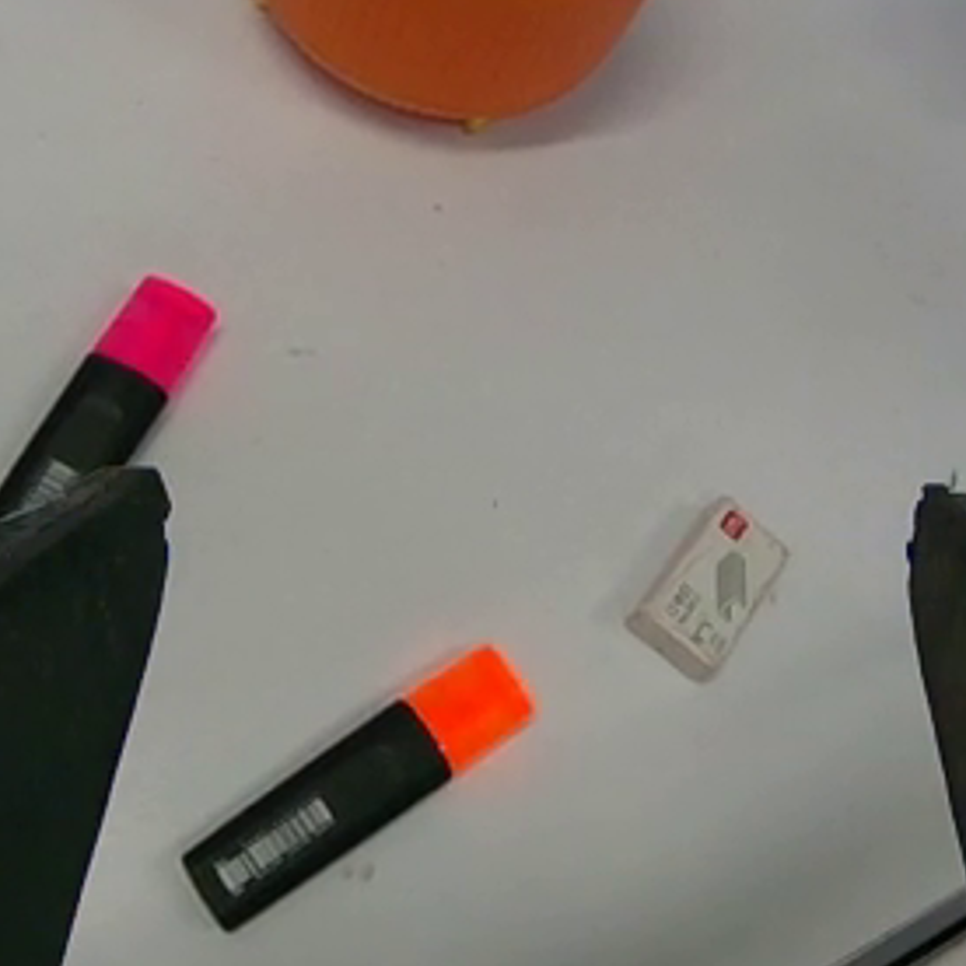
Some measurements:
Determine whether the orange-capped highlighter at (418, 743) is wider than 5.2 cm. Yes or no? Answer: no
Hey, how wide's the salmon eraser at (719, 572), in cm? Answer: roughly 3.2 cm
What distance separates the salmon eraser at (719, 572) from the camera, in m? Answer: roughly 0.459 m
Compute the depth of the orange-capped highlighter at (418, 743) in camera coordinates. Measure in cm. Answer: roughly 38.7 cm
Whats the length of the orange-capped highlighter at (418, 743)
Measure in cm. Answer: roughly 10.4 cm
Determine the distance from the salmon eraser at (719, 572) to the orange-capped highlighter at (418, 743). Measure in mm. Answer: roughly 123 mm
